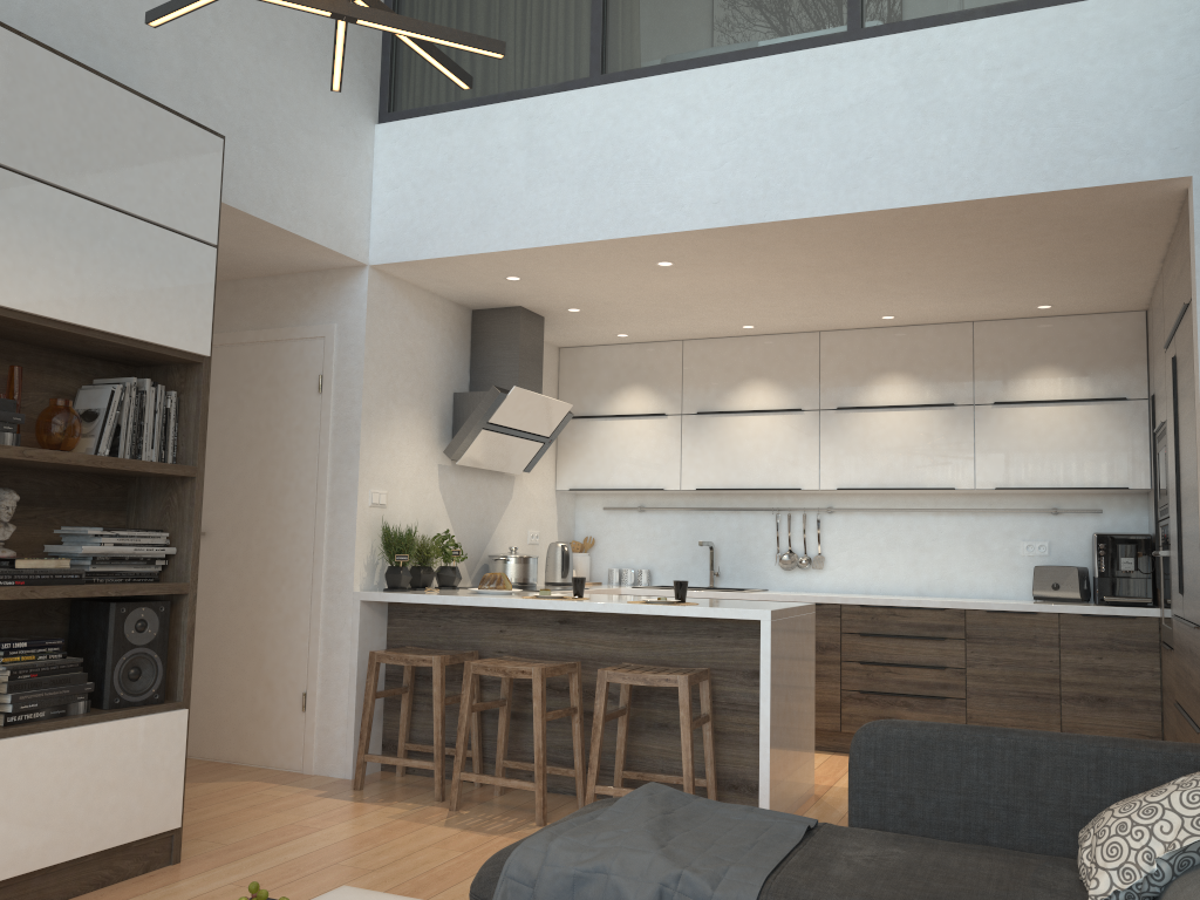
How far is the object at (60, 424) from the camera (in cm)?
320.6
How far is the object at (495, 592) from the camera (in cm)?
495.2
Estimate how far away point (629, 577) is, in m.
6.731
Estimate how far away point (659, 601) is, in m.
4.344
